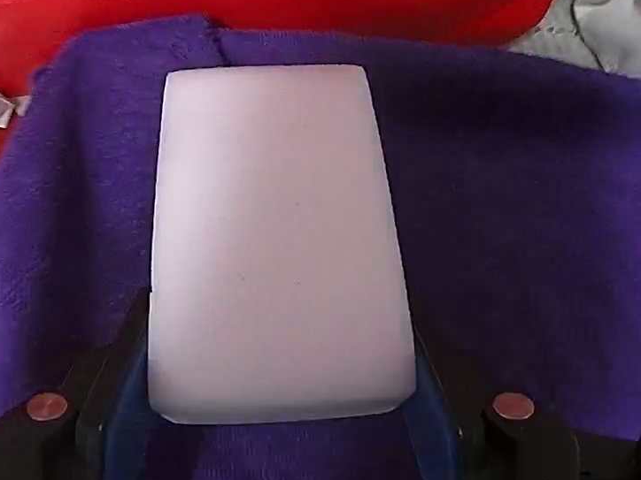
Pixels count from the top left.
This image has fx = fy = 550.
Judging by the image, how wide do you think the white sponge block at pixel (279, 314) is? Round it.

0.05 m

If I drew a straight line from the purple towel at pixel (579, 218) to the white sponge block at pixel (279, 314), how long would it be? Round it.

0.15 m

